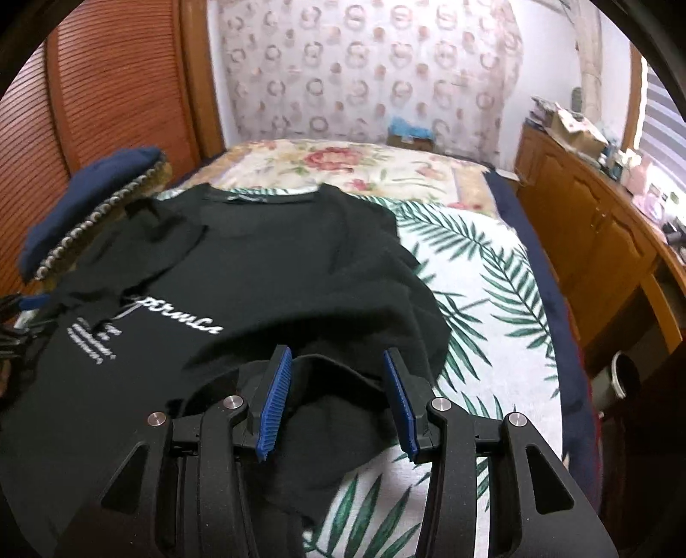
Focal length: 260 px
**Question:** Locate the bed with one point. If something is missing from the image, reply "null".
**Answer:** (472,265)

